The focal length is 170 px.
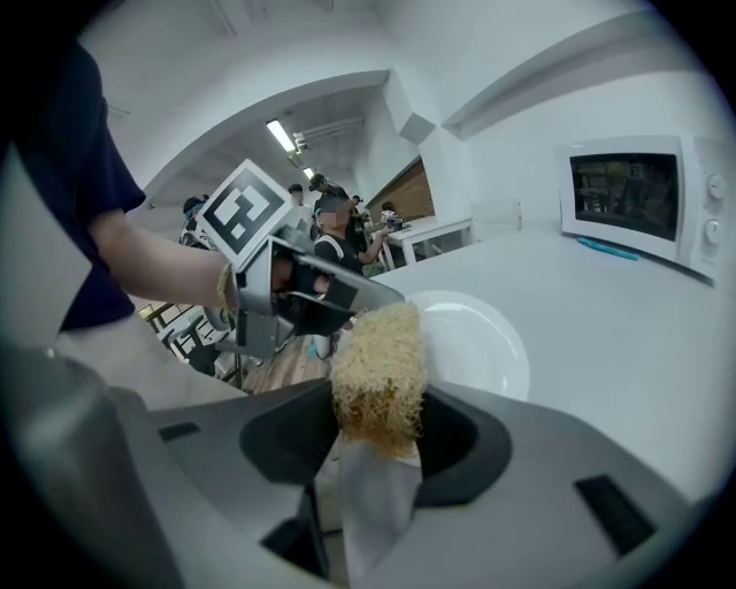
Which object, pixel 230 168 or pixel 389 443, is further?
pixel 230 168

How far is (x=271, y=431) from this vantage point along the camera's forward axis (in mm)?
46

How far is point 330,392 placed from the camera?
83 millimetres

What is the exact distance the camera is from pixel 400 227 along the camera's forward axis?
48.02 inches

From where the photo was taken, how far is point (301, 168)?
150.02 inches

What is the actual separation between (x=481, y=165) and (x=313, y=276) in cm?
147.9

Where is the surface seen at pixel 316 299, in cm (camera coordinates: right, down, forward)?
(-4.6, 0.6, 13.8)

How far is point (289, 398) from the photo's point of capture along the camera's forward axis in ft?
0.204

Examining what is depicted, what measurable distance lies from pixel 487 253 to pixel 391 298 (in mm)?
372

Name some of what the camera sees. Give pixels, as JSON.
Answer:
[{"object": "plate", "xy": [477, 345]}]

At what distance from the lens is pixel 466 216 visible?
1027mm

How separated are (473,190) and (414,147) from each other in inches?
36.04

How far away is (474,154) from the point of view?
968mm

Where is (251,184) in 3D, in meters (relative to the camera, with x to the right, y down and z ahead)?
(-0.089, -0.079, 0.100)

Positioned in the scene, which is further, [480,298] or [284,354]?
[284,354]

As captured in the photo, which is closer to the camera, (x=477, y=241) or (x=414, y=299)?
(x=414, y=299)

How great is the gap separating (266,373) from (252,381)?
0.165m

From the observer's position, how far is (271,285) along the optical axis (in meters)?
0.112
